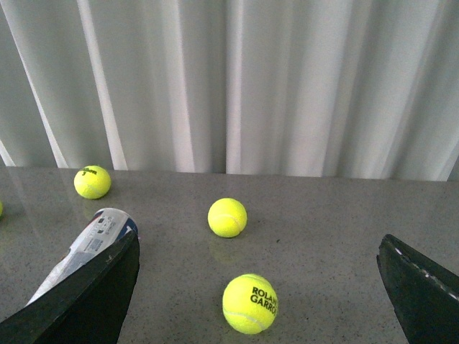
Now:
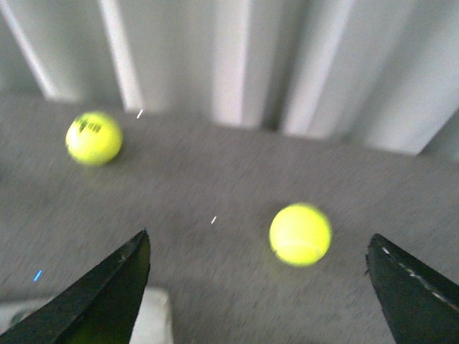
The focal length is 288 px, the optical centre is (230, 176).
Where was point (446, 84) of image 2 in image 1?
[315, 126]
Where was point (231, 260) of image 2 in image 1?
[184, 241]
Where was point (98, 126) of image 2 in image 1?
[95, 171]
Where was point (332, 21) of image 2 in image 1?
[234, 96]
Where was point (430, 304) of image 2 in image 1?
on the gripper
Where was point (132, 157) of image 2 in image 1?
[118, 194]
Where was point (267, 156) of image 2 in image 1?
[213, 186]
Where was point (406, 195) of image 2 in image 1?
[310, 198]
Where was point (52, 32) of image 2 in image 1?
[68, 122]
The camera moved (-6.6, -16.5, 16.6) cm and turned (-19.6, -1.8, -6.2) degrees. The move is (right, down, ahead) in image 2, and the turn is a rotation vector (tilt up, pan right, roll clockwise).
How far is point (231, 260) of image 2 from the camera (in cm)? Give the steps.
In image 1: (184, 241)
Lens distortion: small
Corrected for the turn = (184, 241) rotated by (19.6, 1.8, 6.2) degrees = (193, 137)
Shift in y = 137 - 260 = -123 px
Pixels from centre = 137 - 176 = -39 px
Depth = (focal length * move down - pixels from centre * move ahead) / shift = (288 * (-16.5) - (-39) * 16.6) / (-123) = (-4752 - (-647.4)) / (-123) = -4104.6 / (-123) = 33.4 cm
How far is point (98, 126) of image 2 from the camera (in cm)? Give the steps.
In image 1: (95, 171)
Lens distortion: small
Corrected for the turn = (95, 171) rotated by (19.6, 1.8, 6.2) degrees = (103, 53)
Shift in y = 53 - 126 = -73 px
Pixels from centre = 53 - 176 = -123 px
Depth = (focal length * move down - pixels from centre * move ahead) / shift = (288 * (-16.5) - (-123) * 16.6) / (-73) = (-4752 - (-2041.8)) / (-73) = -2710.2 / (-73) = 37.1 cm
